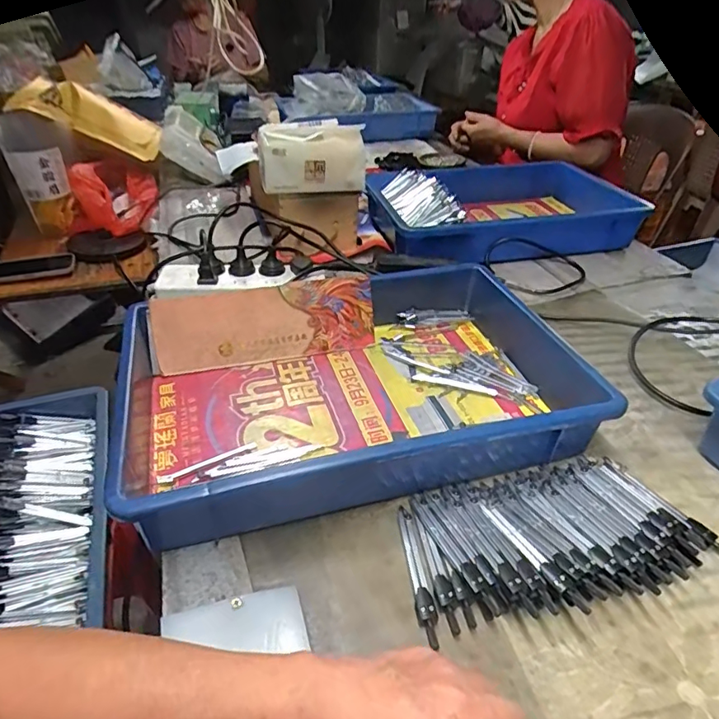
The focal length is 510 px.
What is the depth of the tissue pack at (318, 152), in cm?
75.8
